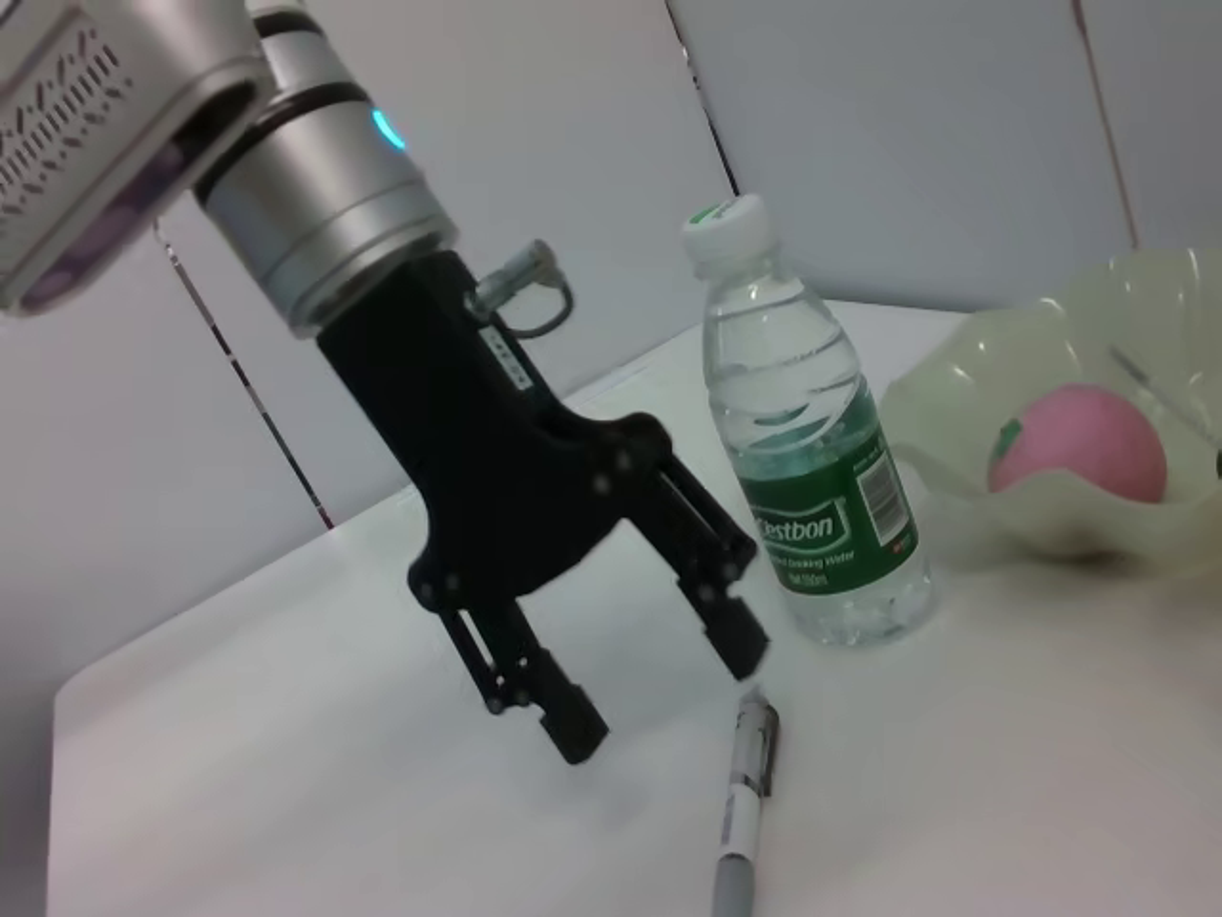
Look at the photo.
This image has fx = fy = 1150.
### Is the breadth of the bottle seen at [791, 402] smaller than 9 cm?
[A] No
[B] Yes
B

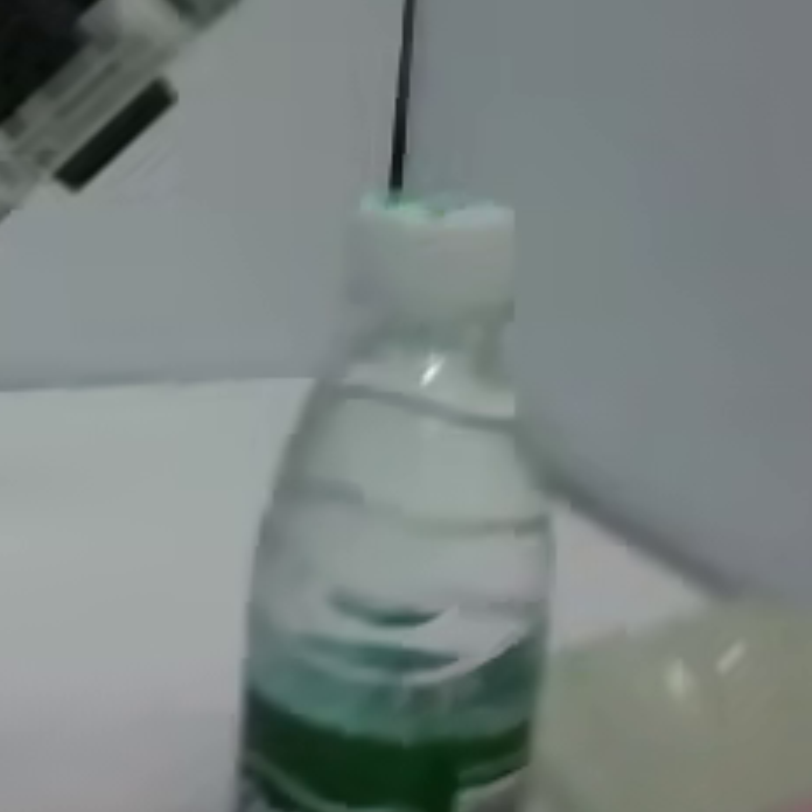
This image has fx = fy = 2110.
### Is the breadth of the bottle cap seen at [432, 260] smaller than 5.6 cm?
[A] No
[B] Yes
B

